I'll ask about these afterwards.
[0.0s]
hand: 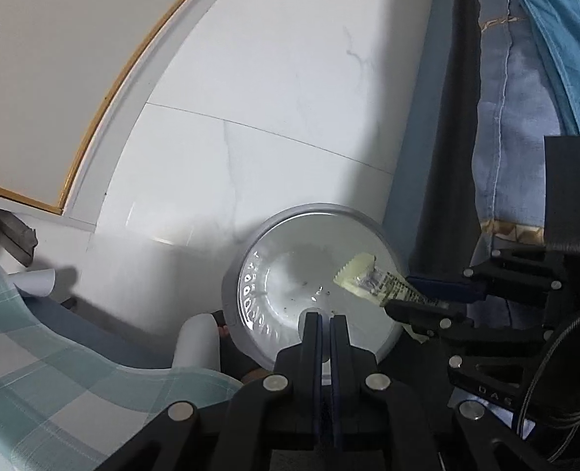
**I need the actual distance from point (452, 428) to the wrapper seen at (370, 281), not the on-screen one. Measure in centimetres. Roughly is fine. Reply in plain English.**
Around 15 centimeters.

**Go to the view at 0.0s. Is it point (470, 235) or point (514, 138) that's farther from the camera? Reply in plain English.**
I'd go with point (470, 235).

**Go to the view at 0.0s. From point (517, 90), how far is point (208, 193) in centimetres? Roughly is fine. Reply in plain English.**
About 53 centimeters apart.

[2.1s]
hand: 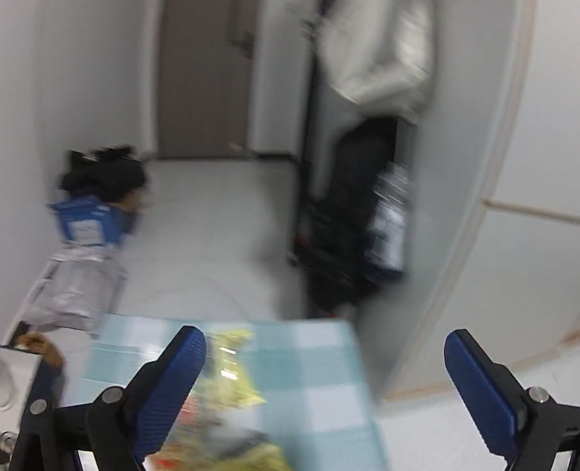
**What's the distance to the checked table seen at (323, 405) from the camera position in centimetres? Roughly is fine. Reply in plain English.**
37 centimeters, roughly.

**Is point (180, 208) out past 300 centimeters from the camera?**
no

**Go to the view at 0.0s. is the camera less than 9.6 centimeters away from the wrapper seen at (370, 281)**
no

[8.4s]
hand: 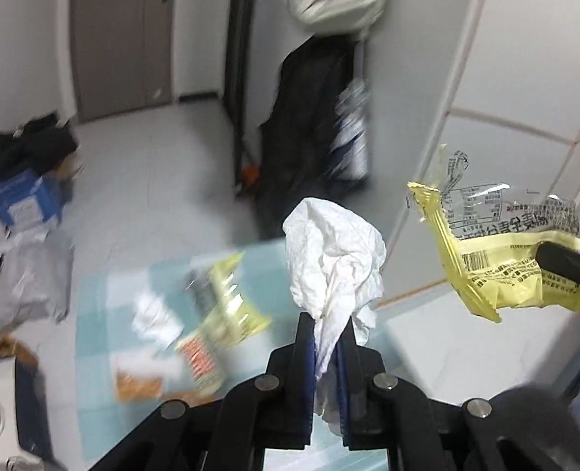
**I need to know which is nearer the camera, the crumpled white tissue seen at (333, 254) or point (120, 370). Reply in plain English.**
I'd say the crumpled white tissue seen at (333, 254).

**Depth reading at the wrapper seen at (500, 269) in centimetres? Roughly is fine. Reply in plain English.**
The wrapper seen at (500, 269) sits about 13 centimeters away.

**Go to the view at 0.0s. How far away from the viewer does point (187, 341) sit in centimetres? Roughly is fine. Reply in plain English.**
Somewhere near 40 centimeters.

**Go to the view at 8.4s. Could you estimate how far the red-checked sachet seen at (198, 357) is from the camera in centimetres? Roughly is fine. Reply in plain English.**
Close to 35 centimeters.

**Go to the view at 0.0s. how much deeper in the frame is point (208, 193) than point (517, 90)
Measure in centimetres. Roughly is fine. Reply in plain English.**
The gap is 37 centimeters.

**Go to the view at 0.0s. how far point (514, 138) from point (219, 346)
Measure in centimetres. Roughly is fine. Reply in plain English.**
Looks like 48 centimeters.

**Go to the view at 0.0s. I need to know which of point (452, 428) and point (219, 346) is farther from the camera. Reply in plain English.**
Looks like point (219, 346).

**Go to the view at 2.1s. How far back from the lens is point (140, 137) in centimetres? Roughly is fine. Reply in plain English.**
Roughly 224 centimeters.

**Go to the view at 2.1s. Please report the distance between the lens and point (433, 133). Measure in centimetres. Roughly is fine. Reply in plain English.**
Approximately 46 centimeters.

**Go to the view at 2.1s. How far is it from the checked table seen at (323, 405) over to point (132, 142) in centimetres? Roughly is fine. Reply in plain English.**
The distance is about 236 centimeters.

